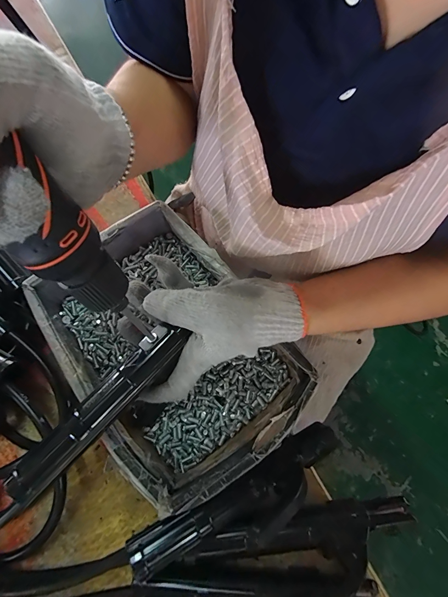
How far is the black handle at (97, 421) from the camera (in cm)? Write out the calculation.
Edges: (10, 497), (182, 329)
True size ≈ 18.2 cm
Size in pixels = √((182 − 10)² + (497 − 329)²) = 240 px
Focal length ≈ 310 px
Depth = focal length × true size / size in pixels = 310 × 18.2 / 240 = 23.5 cm
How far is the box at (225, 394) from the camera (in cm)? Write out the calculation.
Edges: (101, 232), (267, 454)
True size ≈ 27.2 cm
Size in pixels = √((267 − 101)² + (454 − 232)²) = 277 px
Depth = focal length × true size / size in pixels = 310 × 27.2 / 277 = 30.4 cm
